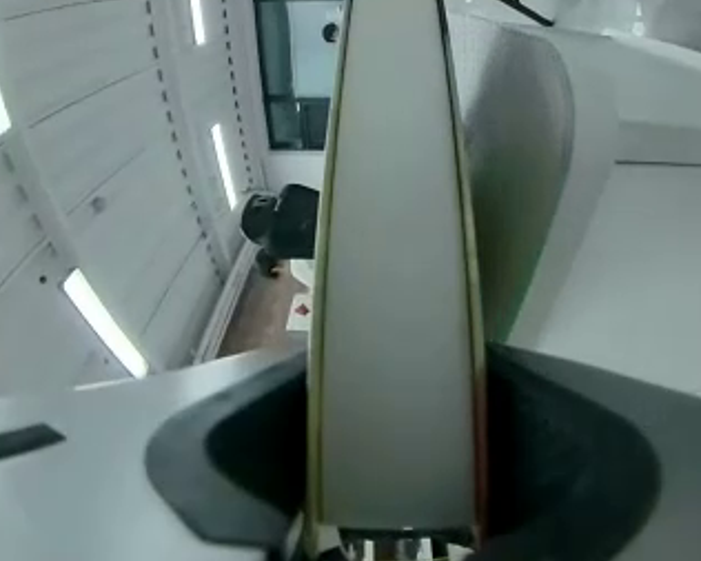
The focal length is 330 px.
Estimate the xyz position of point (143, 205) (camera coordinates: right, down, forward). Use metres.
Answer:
(-2.158, -0.666, 3.231)

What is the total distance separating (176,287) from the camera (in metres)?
4.021

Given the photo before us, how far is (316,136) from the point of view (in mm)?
5134

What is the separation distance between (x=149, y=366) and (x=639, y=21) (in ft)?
12.896

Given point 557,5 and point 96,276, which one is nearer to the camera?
point 557,5

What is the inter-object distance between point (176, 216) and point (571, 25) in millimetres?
4247

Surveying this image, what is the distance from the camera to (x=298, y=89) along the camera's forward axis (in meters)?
4.607

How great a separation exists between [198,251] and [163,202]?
1.027m

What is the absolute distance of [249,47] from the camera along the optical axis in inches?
164.44

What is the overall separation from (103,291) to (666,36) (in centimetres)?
376.0

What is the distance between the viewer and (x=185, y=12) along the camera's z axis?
2894 millimetres

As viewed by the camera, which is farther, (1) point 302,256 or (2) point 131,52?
(2) point 131,52

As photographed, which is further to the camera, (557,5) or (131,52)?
(131,52)

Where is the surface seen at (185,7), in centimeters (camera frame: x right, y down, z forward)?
(-204.3, -291.4, 288.4)

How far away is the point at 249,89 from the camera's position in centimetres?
465.4

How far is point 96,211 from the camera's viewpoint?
102.98 inches

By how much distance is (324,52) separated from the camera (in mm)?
4156
